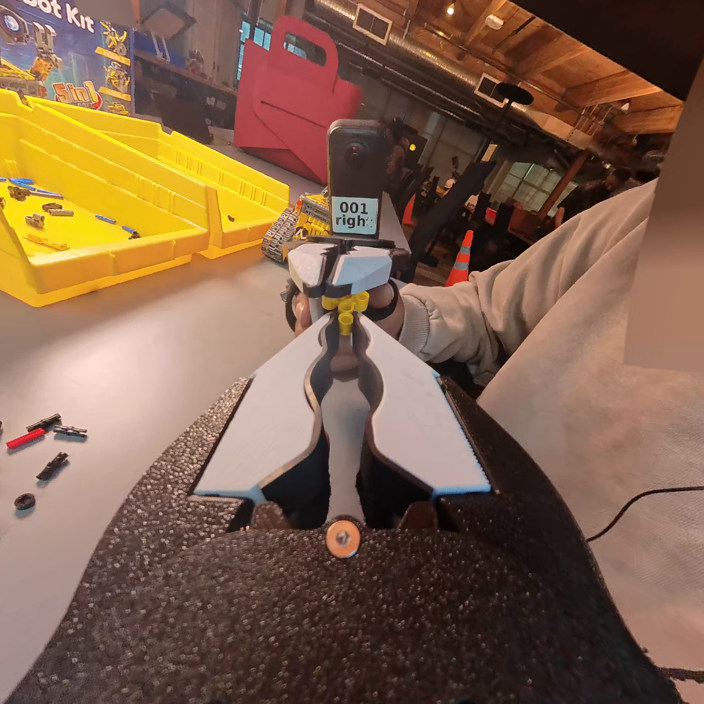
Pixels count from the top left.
Input: From where this photo was taken, how far away is point (536, 426)?
Output: ~9.5 inches
Input: From where this photo was taken, how far away is point (60, 467)?
Output: ~6.9 inches
Input: From where this photo was taken, how far away is point (17, 290)?
Output: ~9.8 inches
Input: From where this photo was taken, how far away is point (197, 634)?
Output: ~1.6 inches
Input: From where this photo was taken, how far away is point (166, 445)?
Output: ~8.2 inches
Input: From where this photo was taken, how far away is point (507, 253)?
Output: ~134.1 inches
Input: From the camera, how far is point (296, 396)?
Output: ~3.5 inches
